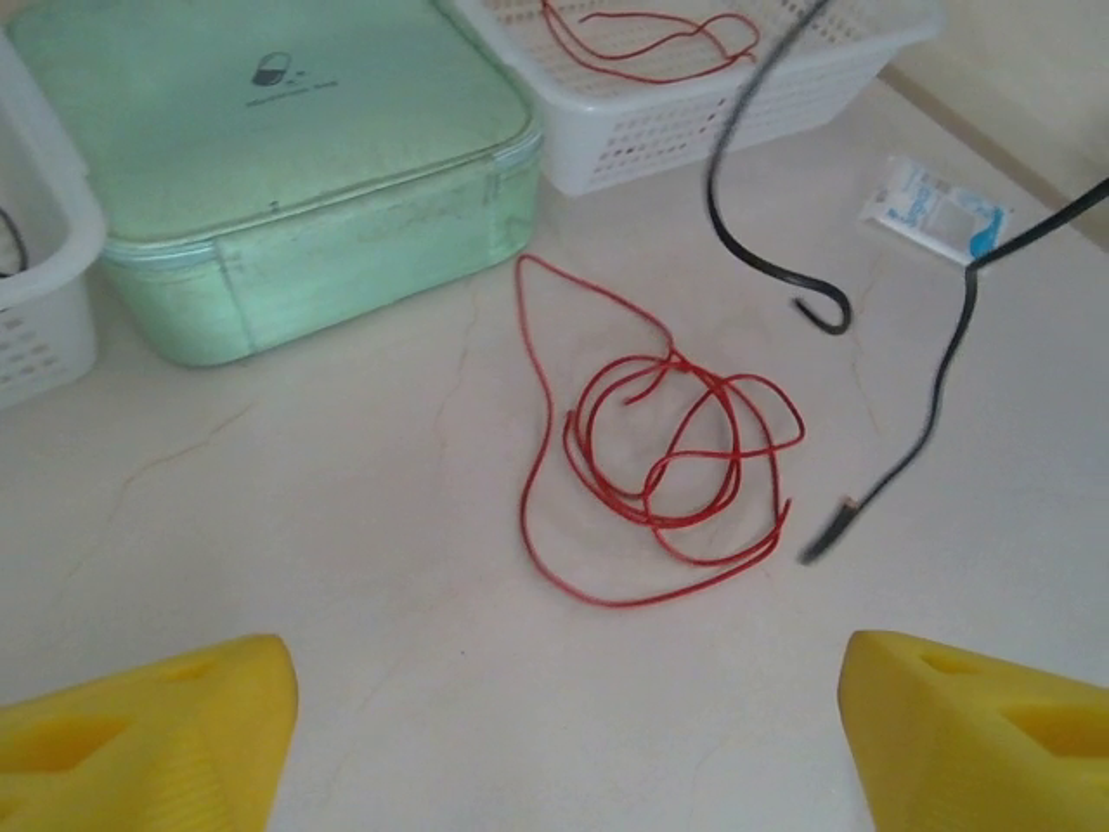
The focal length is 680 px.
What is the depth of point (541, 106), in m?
0.399
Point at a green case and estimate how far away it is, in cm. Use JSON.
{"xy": [305, 163], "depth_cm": 35.1}
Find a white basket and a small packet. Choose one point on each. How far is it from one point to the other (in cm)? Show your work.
White basket: at (614, 129), depth ≈ 41.9 cm
Small packet: at (953, 221), depth ≈ 53.2 cm
Offset across the image ≈ 27.8 cm
Depth offset = 53.2 - 41.9 = 11.3 cm
Total distance = √(offset across the image² + depth offset²) = √(27.8² + 11.3²) = 30.0 cm
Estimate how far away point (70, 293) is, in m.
0.296
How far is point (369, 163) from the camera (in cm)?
35.7
